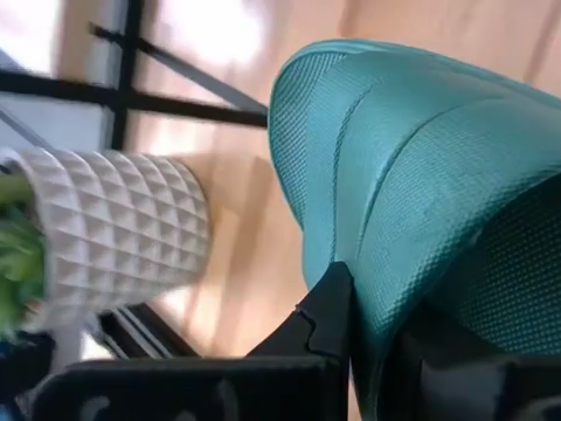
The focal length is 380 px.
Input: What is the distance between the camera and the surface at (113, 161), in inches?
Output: The surface at (113, 161) sits about 11.7 in away.
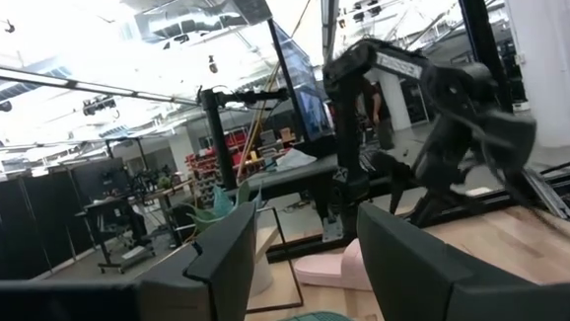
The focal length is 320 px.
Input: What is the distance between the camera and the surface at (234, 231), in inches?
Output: The surface at (234, 231) sits about 3.1 in away.
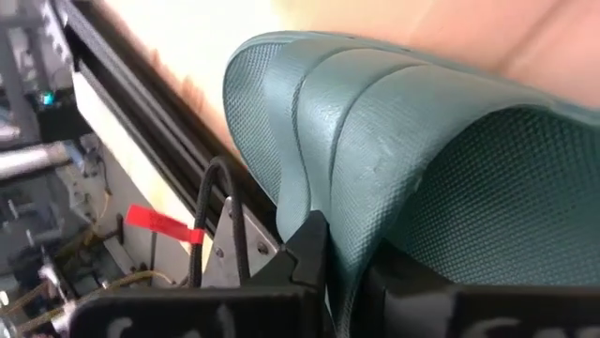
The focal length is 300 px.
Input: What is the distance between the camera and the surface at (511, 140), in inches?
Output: The surface at (511, 140) sits about 3.5 in away.
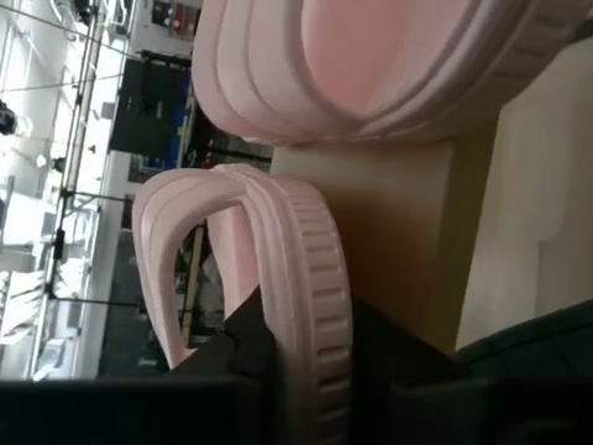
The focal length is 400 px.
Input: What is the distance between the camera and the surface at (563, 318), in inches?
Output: The surface at (563, 318) sits about 6.1 in away.
